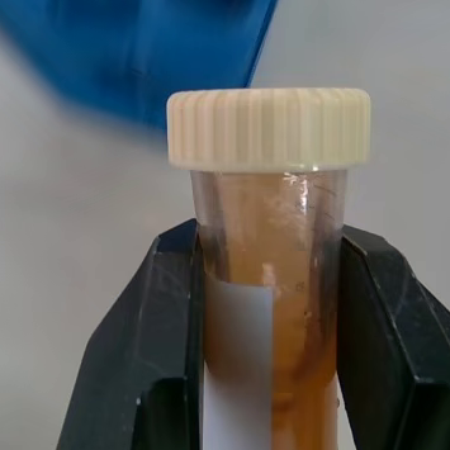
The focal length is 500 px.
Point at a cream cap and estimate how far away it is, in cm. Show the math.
Position in the image: (283, 128)
Edge pixels: (167, 130), (369, 130)
Apparent size = 369 - 167 = 202 px
True size ≈ 3.3 cm
Depth = focal length * true size / apparent size = 500 * 3.3 / 202 = 8.2 cm
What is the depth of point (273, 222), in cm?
7.9
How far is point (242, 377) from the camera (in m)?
0.08
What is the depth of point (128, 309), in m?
0.07
